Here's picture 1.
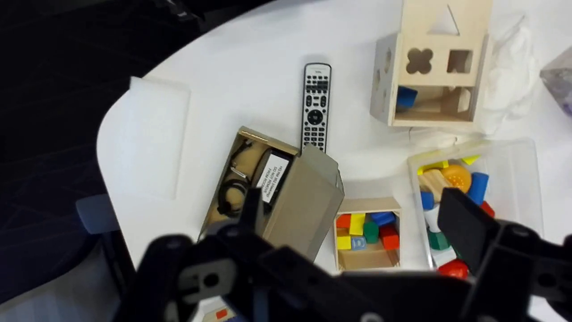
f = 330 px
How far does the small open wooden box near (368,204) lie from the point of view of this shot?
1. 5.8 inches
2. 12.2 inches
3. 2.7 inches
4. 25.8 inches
4
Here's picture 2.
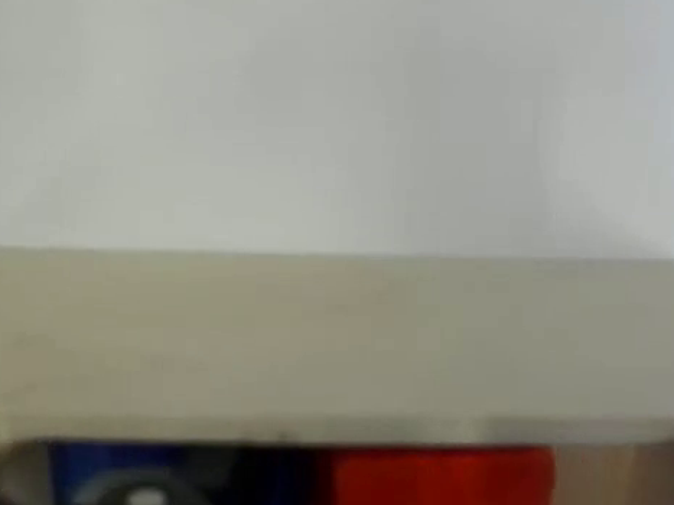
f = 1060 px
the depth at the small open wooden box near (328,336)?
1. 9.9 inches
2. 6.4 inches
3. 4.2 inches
2
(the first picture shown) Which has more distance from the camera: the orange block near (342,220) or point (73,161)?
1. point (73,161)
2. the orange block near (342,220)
1
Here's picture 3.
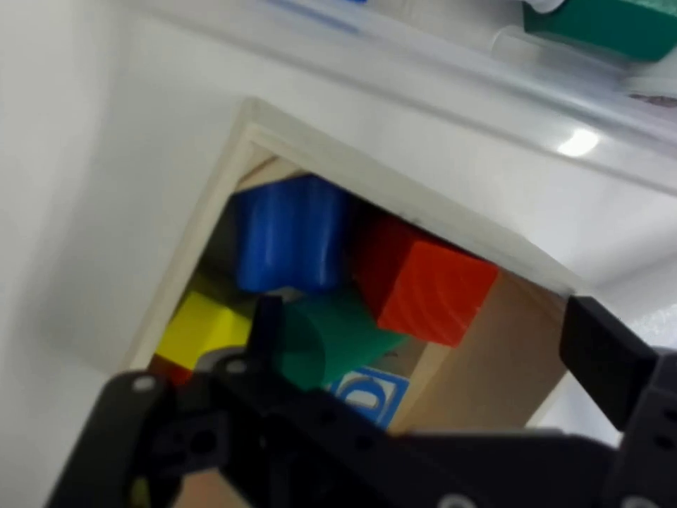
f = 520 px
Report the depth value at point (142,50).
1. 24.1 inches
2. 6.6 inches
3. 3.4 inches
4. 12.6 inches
2
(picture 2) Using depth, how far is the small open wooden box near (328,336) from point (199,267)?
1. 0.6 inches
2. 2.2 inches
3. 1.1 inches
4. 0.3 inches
3
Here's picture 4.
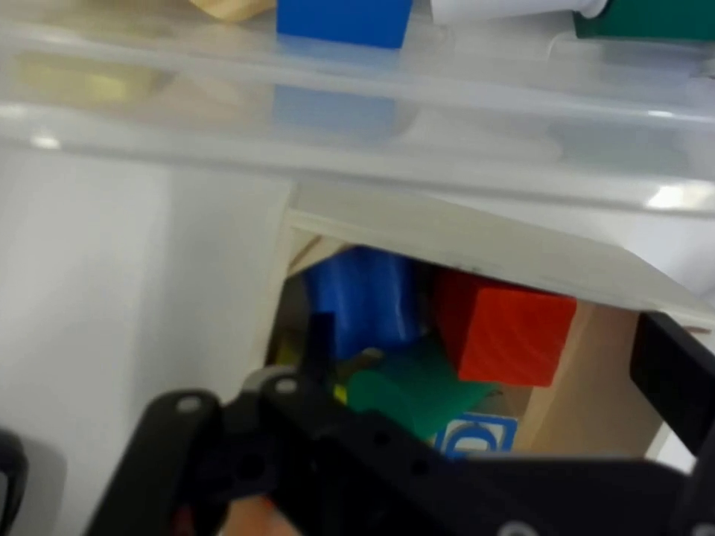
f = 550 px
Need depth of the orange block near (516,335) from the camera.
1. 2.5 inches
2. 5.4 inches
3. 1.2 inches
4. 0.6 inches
2
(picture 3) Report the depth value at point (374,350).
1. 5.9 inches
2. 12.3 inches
1
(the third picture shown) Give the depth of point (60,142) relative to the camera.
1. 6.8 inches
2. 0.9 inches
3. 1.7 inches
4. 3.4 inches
1
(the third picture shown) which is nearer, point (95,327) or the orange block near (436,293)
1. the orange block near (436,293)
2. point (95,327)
1
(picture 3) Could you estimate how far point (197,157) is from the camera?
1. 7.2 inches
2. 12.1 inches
1
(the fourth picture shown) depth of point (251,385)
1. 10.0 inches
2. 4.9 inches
2
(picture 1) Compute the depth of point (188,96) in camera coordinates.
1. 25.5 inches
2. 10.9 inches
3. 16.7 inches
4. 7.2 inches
1
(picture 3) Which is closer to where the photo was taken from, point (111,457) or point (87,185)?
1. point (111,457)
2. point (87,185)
1
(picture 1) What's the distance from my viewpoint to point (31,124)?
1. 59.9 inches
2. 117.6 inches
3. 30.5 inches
1
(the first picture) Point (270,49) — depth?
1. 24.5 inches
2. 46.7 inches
1
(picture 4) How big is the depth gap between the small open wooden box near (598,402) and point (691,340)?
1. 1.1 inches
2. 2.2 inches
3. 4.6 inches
2
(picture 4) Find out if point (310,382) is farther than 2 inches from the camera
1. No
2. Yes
2
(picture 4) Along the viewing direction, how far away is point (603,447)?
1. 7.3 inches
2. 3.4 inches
1
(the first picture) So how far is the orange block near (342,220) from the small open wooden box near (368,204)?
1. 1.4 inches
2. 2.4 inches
2
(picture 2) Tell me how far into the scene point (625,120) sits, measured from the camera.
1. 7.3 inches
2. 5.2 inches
1
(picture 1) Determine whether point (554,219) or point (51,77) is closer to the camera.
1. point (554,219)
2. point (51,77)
1
